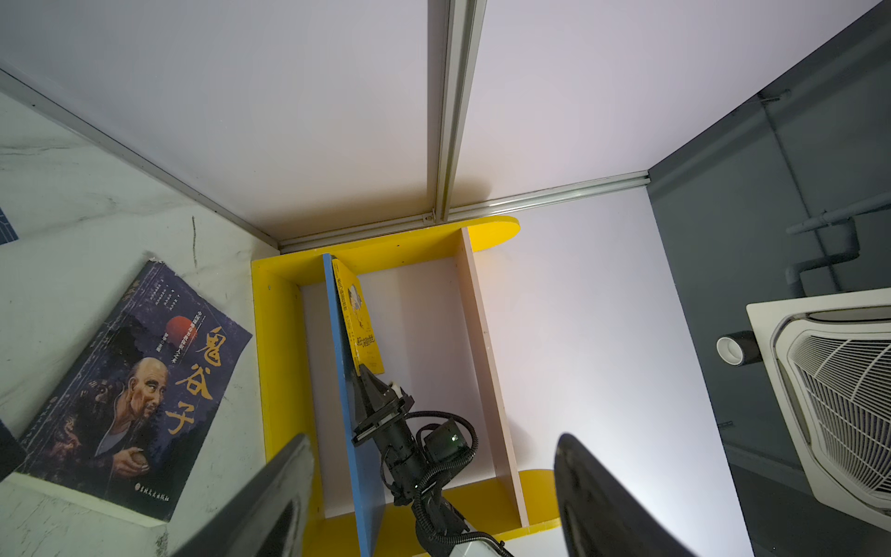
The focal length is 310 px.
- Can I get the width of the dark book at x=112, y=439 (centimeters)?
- 15 centimeters
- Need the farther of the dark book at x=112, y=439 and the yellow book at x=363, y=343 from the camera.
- The yellow book
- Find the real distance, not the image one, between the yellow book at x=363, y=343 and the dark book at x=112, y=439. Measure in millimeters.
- 360 millimeters
